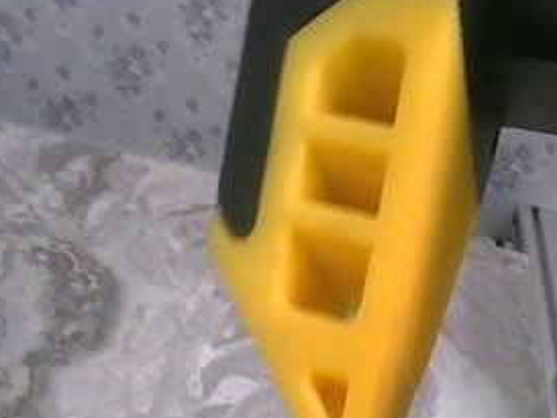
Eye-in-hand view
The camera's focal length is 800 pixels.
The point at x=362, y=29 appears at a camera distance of 98 millimetres.
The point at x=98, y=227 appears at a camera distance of 585 millimetres.
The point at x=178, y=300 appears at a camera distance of 533 millimetres.
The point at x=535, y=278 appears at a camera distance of 627 millimetres.
